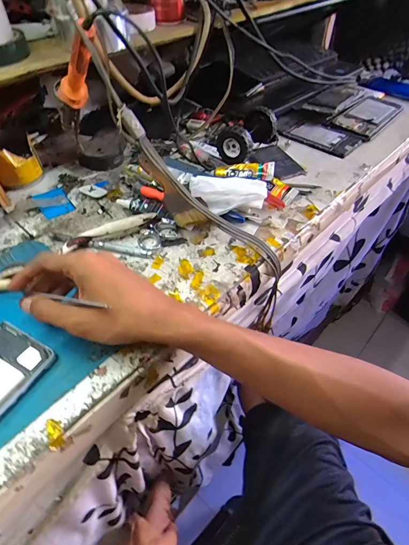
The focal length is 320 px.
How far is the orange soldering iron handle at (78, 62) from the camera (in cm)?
35.9
